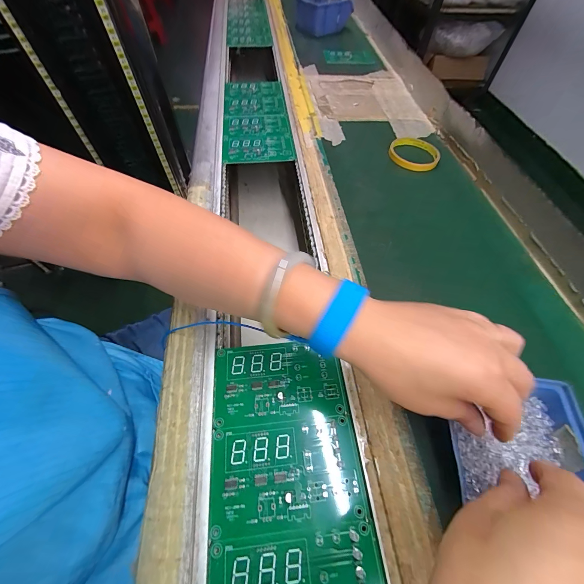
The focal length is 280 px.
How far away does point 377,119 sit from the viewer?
564 mm

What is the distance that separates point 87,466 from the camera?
0.22m

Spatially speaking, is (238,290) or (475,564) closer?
(475,564)

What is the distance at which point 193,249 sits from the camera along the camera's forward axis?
0.22 m

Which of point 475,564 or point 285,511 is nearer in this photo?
point 475,564

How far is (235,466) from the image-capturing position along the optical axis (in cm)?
23.3

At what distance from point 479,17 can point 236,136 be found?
8.167 ft

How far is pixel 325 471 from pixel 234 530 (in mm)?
81

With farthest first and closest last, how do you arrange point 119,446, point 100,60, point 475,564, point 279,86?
point 100,60 > point 279,86 > point 119,446 > point 475,564

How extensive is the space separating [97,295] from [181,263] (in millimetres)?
872

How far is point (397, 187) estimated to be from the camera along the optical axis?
16.98 inches

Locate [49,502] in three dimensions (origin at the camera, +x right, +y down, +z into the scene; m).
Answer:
(-0.165, 0.143, 0.189)

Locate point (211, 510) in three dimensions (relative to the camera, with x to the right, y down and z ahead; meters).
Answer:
(-0.063, 0.170, 0.217)

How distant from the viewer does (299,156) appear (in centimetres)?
47.9

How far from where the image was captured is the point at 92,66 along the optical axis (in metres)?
0.79

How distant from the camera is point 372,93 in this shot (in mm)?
637

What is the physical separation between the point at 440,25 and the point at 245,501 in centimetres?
291.5

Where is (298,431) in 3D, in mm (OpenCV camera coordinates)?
(6, 124, 249)

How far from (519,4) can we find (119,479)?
2.92 metres

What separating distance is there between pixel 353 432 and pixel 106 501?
22.1 centimetres

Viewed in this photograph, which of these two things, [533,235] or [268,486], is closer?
[268,486]

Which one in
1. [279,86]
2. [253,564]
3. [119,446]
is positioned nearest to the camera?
[253,564]

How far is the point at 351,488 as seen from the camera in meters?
0.23
